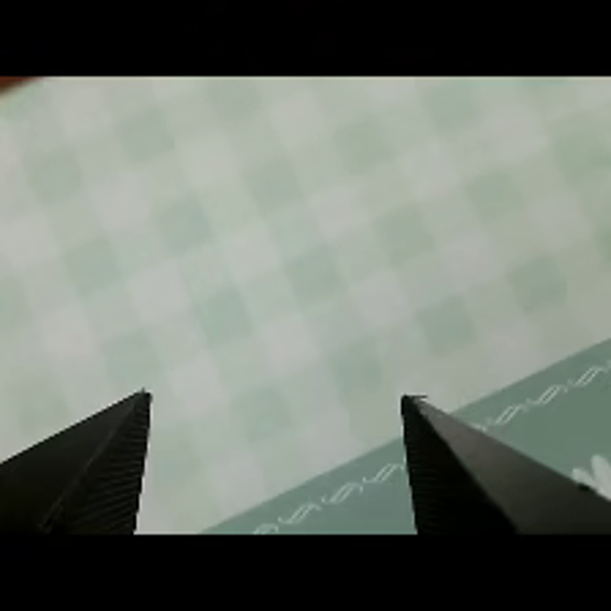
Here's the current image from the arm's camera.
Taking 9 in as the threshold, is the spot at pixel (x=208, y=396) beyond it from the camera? Yes.
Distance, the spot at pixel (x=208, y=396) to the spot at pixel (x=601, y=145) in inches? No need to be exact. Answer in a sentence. The Euclidean distance from the spot at pixel (x=208, y=396) to the spot at pixel (x=601, y=145) measures 14 in.
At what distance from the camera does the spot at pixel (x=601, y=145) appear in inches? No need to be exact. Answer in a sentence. The spot at pixel (x=601, y=145) sits 19 in from the camera.
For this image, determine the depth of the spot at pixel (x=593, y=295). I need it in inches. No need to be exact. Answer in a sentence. The camera sees the spot at pixel (x=593, y=295) at a depth of 19 in.
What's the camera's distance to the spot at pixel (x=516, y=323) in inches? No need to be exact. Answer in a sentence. In this image, the depth of the spot at pixel (x=516, y=323) is roughly 19 in.
